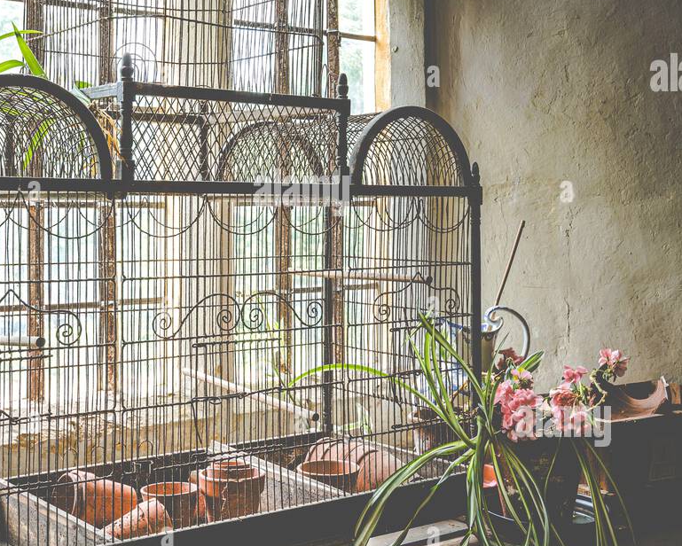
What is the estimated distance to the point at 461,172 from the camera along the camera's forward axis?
2909 millimetres

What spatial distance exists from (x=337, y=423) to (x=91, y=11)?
1807mm

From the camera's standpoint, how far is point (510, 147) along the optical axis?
4425 millimetres

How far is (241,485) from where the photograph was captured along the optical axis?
2.62m

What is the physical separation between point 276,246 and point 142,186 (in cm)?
187

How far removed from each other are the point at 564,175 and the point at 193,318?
1807 millimetres

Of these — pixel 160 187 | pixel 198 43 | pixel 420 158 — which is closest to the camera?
pixel 160 187

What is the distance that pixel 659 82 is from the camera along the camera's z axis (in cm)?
375

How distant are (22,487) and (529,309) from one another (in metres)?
2.61

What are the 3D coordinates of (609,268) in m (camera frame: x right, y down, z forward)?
(1.16, -0.02, 3.95)

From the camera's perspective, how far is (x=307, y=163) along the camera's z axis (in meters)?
3.41

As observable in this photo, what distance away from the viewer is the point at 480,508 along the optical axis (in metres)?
2.19

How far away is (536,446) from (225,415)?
1115 mm

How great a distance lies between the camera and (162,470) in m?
2.95

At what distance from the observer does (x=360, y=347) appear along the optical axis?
2.94 m

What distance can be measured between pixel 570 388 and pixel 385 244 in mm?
2102

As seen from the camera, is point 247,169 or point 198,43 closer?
point 247,169

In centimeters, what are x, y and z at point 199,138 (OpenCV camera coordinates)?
(-49, -47, 310)

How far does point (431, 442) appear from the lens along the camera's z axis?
3.06m

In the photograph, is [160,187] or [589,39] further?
[589,39]

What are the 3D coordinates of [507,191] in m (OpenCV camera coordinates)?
(0.82, -0.40, 4.45)

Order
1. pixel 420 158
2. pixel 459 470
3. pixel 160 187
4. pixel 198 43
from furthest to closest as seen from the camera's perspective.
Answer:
1. pixel 198 43
2. pixel 420 158
3. pixel 459 470
4. pixel 160 187

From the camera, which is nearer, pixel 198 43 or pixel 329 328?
pixel 329 328
